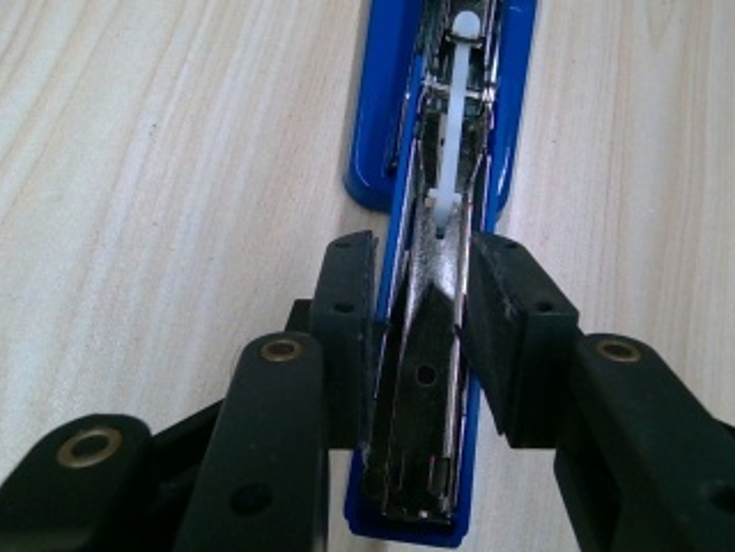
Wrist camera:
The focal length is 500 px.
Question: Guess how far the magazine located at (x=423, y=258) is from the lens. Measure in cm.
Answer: ~10.0 centimetres

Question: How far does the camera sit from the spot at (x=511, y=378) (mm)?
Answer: ~77 millimetres

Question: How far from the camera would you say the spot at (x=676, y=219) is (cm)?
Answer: ~16.3 centimetres

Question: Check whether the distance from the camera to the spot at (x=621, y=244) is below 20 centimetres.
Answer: Yes

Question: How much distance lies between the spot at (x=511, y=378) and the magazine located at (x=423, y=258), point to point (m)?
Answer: ~0.033 metres

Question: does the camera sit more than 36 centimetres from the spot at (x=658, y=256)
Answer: No

